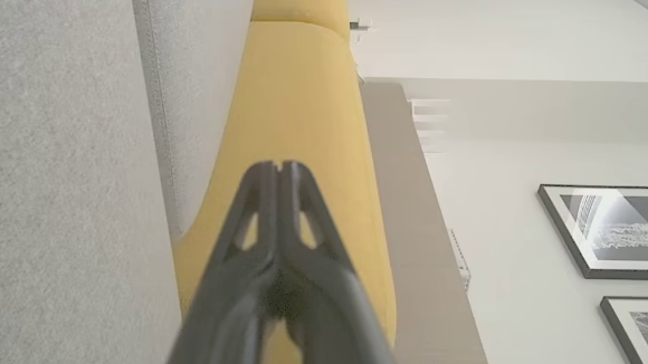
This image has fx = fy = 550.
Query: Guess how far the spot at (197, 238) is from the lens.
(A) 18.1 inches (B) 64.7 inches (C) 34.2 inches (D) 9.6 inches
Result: (C) 34.2 inches
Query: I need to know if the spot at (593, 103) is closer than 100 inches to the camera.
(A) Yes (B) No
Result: (A) Yes
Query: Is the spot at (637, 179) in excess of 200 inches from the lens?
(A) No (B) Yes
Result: (A) No
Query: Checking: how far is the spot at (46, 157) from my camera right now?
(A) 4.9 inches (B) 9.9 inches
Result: (B) 9.9 inches
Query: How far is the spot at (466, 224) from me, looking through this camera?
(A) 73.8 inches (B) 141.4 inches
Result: (A) 73.8 inches
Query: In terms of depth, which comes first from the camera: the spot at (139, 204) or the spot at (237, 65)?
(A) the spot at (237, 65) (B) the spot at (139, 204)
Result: (B) the spot at (139, 204)
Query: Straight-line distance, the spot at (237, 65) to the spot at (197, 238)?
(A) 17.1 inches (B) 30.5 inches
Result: (A) 17.1 inches
